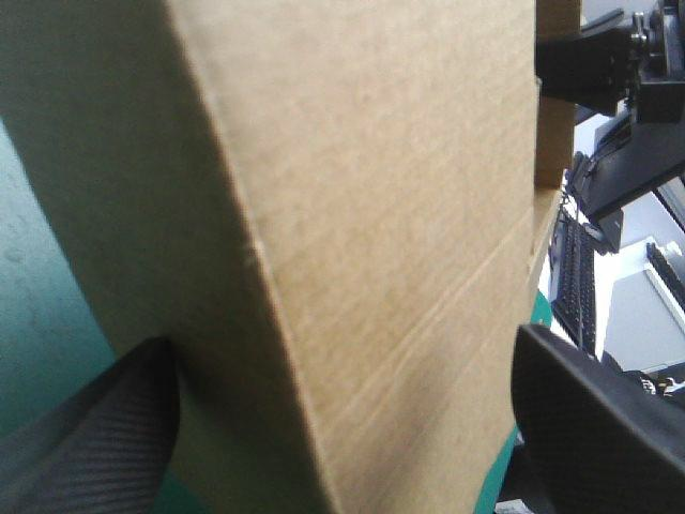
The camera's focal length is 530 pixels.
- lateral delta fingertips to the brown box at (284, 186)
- For the brown box at (284, 186): 1.1 cm to the left.
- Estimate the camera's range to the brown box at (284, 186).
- 8.8 cm, roughly.
